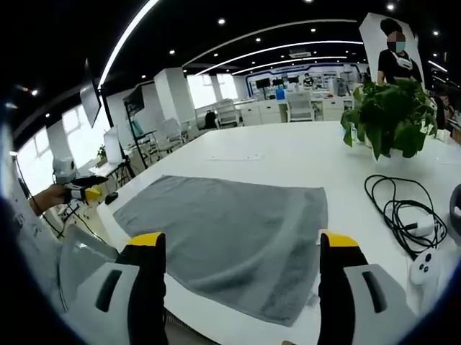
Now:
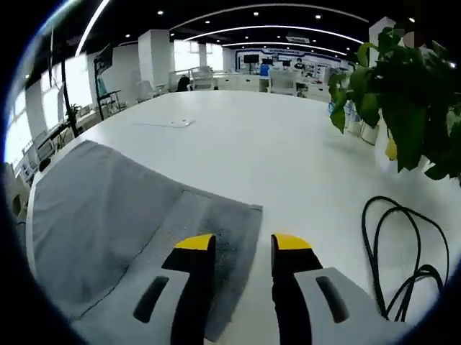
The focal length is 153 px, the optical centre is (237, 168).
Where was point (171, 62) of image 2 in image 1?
[189, 97]
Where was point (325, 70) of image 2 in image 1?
[333, 81]
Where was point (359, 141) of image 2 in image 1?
[364, 148]
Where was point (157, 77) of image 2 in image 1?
[180, 114]
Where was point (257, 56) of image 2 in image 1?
[268, 79]
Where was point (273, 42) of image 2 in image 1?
[278, 61]
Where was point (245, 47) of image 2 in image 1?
[253, 71]
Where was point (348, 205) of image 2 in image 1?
[358, 182]
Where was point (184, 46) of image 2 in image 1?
[197, 80]
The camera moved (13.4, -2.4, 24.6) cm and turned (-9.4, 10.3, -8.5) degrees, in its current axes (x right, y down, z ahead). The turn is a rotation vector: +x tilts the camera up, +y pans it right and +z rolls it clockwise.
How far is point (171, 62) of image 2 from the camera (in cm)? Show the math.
Match in image 1: (189, 97)
Lens distortion: too large to triangulate
Estimated depth ~ 347.5 cm
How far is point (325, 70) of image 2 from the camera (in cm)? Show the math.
Match in image 1: (333, 81)
Lens distortion: too large to triangulate
Estimated depth ~ 224.9 cm
